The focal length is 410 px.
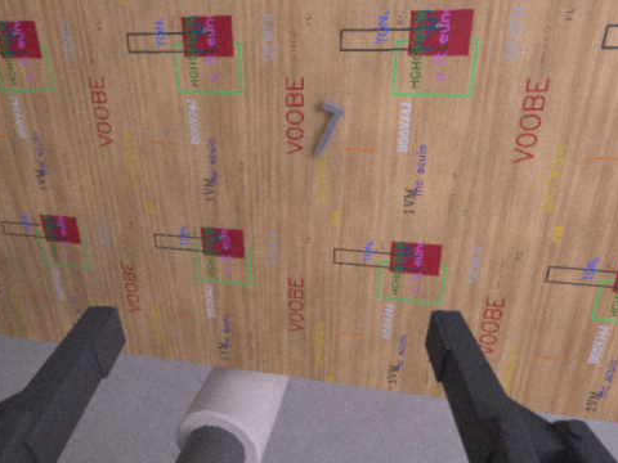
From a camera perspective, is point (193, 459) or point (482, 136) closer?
point (482, 136)

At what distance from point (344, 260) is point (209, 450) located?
21.3cm

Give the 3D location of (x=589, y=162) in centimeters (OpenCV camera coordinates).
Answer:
(18.2, -4.5, 26.9)

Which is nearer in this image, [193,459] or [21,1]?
[21,1]

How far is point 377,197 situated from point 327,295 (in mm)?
93

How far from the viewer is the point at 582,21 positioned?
0.797 feet

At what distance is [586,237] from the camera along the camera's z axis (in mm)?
286

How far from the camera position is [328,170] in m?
0.303

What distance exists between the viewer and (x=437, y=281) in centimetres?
31.8

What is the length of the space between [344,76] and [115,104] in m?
0.179

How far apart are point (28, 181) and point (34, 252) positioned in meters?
0.071

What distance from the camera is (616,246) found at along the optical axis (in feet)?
0.932

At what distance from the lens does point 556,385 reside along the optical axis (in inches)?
12.99

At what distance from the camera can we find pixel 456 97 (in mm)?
270

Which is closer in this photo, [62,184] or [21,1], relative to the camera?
[21,1]

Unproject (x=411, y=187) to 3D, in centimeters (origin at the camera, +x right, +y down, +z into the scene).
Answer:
(7.4, -3.2, 29.6)

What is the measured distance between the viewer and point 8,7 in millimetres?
305
